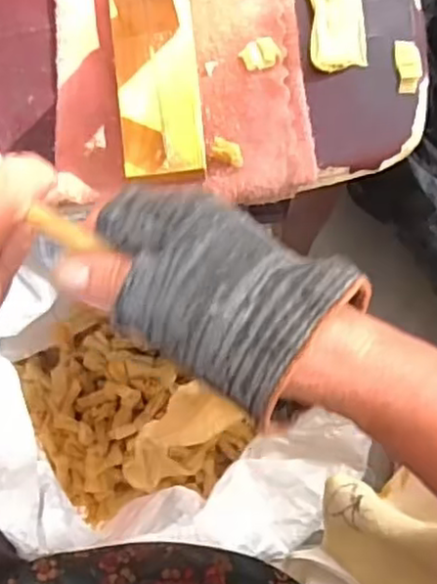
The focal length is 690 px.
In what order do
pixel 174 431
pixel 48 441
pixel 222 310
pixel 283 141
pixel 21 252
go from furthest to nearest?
pixel 48 441, pixel 174 431, pixel 283 141, pixel 21 252, pixel 222 310

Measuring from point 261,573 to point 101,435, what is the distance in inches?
16.04

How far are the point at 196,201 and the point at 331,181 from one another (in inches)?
7.08

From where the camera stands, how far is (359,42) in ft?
1.395

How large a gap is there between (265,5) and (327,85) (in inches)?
2.40

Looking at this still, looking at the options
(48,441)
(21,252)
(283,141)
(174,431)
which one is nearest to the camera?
(21,252)

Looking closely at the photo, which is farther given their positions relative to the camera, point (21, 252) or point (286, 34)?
point (286, 34)

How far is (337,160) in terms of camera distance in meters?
0.416

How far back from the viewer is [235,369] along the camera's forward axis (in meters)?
0.247

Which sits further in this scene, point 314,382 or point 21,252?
point 21,252

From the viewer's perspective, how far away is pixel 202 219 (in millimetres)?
257

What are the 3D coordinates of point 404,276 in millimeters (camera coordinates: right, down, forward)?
(230, -18, 866)

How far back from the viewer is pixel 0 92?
432mm

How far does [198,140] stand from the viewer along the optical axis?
15.69 inches

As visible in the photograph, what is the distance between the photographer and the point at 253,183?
1.360 feet

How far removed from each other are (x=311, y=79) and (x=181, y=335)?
9.23 inches

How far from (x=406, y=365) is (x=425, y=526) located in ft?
0.518

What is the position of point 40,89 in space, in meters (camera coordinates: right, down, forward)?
(-0.109, -0.123, 0.431)

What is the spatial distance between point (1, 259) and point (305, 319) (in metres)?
0.157

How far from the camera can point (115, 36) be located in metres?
0.410

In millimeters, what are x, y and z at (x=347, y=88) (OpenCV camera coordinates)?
(77, -121, 424)

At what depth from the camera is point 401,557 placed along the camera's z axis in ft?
1.240

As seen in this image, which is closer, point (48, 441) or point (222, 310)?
point (222, 310)
